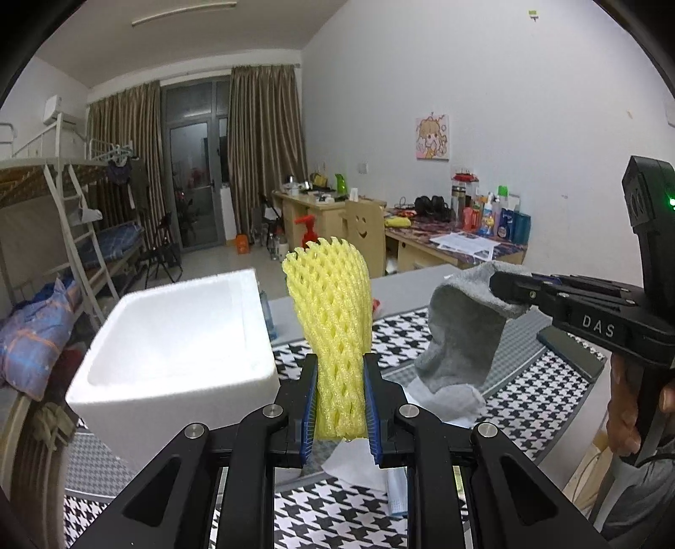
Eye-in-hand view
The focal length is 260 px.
1. By how much does the camera's distance to the spot at pixel x=154, y=172 exceed its distance to the open white foam box @ x=177, y=338?
About 2.33 m
2. Depth estimate for the spot at pixel x=525, y=438, please.
About 0.23 m
3. Tell me which of the spot at pixel x=346, y=149 and the spot at pixel x=417, y=122 is more distant from the lens.
The spot at pixel x=346, y=149
4. Could you check if the spot at pixel x=192, y=271 is closer to the camera than 1.4 m?
No
5. How far is the spot at pixel x=281, y=74 from where the picture was taken?
About 2.74 m
